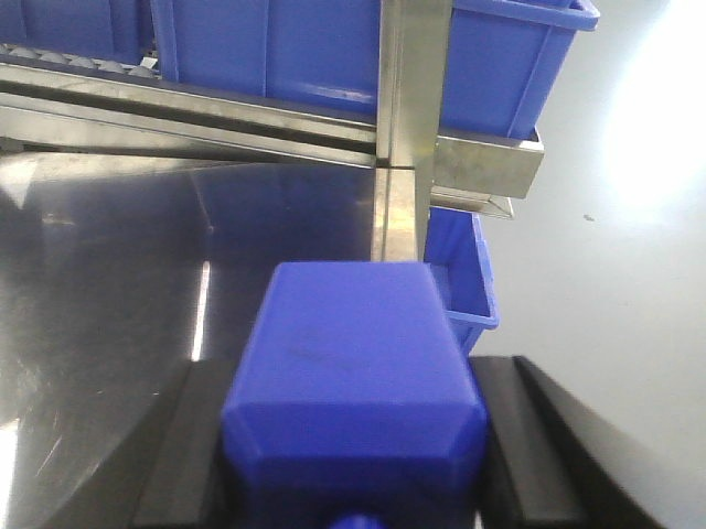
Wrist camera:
If I'm looking through this camera, how far away is the point at (375, 277)? A rough figure will do. Tell me briefly.

0.14 meters from the camera.

If I'm looking through this camera, how far away is the table at (110, 285)? A rough figure will do. Tell me briefly.

0.47 meters from the camera.

If I'm looking through this camera, how far away is the point at (596, 463)? A rough figure will do. Tell me briefly.

0.08 meters from the camera.

If I'm looking through this camera, how far away is the point at (440, 69)? A rough figure will do. Tell me briefly.

0.63 meters from the camera.

If I'm looking through this camera, how far away is the point at (335, 132)? A rough figure will do. Tell me briefly.

0.69 meters from the camera.

If I'm looking through this camera, how far away is the point at (36, 341)? A rough figure will do. Tell me briefly.

0.41 meters from the camera.

Is the point at (157, 216) nearer the camera than the point at (618, 194), or is it the reverse? Tell me briefly.

The point at (157, 216) is the nearer one.

If you measured straight from the table at (110, 285) to the point at (36, 341) with a ruler, what would you get? A rough figure will do. Tell me briefly.

Around 0.07 meters.

